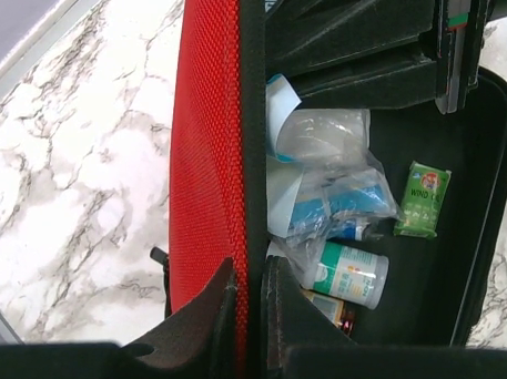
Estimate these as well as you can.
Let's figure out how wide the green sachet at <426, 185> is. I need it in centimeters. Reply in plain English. The real-world width of the green sachet at <426, 185> is close to 3.2 cm.
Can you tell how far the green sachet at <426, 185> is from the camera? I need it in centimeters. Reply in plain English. The distance between the lens and the green sachet at <426, 185> is 36.9 cm.
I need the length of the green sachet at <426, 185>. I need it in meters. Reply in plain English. The span of the green sachet at <426, 185> along its longest direction is 0.060 m.
